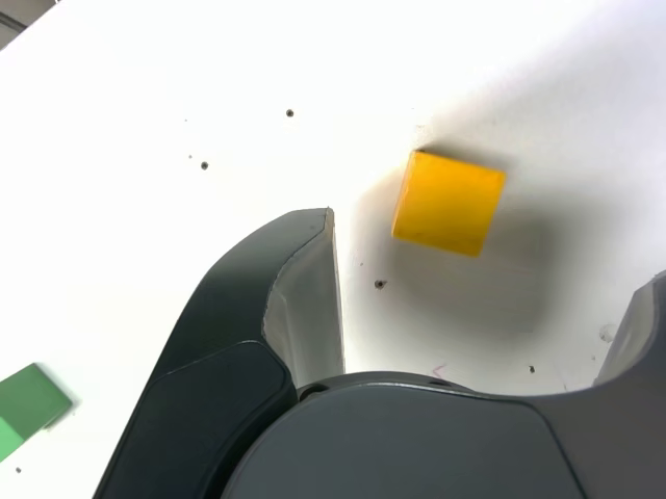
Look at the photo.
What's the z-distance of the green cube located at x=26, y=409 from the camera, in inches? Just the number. 10.5
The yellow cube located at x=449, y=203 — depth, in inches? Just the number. 7.3
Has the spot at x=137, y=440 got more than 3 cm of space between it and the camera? Yes
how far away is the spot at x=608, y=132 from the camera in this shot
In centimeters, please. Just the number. 19.8
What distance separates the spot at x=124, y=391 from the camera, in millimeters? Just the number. 280
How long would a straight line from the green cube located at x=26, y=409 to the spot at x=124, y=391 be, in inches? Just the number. 2.3
